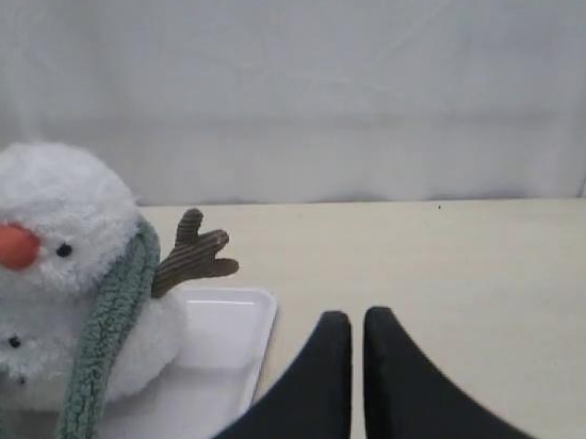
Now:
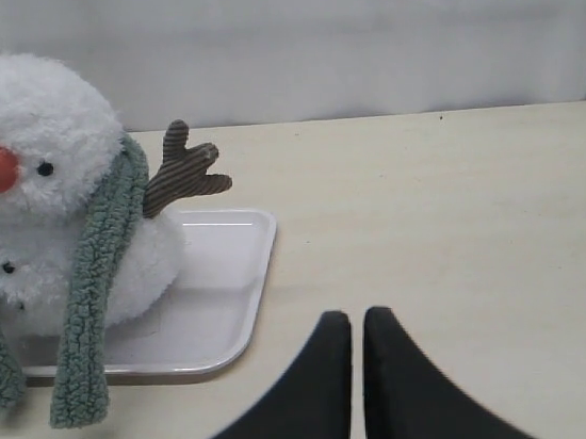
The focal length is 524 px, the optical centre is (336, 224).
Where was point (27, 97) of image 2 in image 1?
[56, 184]
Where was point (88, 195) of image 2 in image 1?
[102, 276]
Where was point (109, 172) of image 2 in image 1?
[123, 254]
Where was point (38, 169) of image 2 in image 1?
[58, 251]
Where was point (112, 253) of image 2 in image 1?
[118, 332]
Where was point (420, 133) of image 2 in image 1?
[419, 221]
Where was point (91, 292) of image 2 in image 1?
[94, 371]
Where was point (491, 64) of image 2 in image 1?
[488, 159]
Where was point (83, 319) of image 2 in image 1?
[84, 398]
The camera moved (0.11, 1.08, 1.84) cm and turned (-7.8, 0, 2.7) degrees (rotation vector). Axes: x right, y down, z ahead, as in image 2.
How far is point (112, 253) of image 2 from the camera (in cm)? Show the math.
Match in image 1: (118, 332)
Lens distortion: small
Without the rotation = (118, 332) rotated by (7.8, 0, -2.7) degrees = (126, 269)
Disparity in y = 269 - 253 = 16 px
Pixels from centre = 269 - 224 = 45 px
Depth = (focal length * move down - pixels from centre * move ahead) / disparity = (524 * 1.08 - 45 * 1.84) / 16 = (565.92 - 82.8) / 16 = 483.12 / 16 = 30.2 cm
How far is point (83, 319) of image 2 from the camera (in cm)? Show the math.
Match in image 1: (84, 398)
Lens distortion: small
Without the rotation = (84, 398) rotated by (7.8, 0, -2.7) degrees = (100, 333)
Disparity in x = 100 - 83 = 17 px
Pixels from centre = 100 - 336 = -236 px
Depth = (focal length * move right - pixels from centre * move ahead) / disparity = (524 * 0.11 - (-236) * 1.84) / 17 = (57.64 - (-434.24)) / 17 = 491.88 / 17 = 28.9 cm
